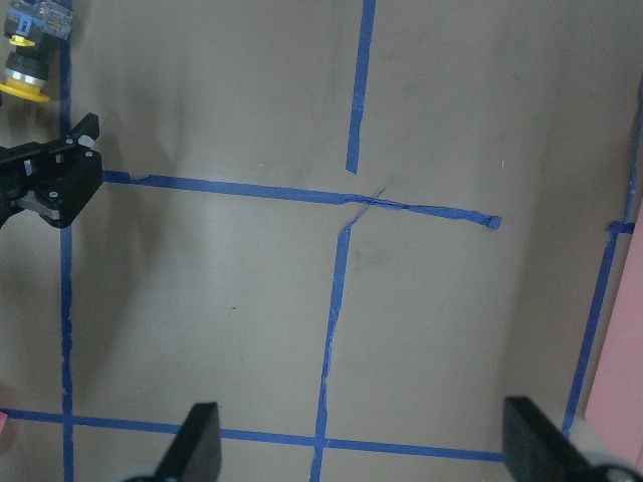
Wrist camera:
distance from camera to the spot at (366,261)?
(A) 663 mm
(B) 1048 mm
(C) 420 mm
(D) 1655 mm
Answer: (C) 420 mm
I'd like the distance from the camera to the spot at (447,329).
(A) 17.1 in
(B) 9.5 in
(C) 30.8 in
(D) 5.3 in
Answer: (A) 17.1 in
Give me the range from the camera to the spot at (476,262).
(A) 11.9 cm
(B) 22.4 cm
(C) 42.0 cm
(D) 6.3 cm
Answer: (C) 42.0 cm
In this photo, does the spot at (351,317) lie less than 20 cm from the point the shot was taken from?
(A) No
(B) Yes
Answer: (A) No
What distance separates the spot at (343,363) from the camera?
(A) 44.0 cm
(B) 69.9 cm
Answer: (A) 44.0 cm
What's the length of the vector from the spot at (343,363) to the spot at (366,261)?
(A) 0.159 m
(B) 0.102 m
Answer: (B) 0.102 m
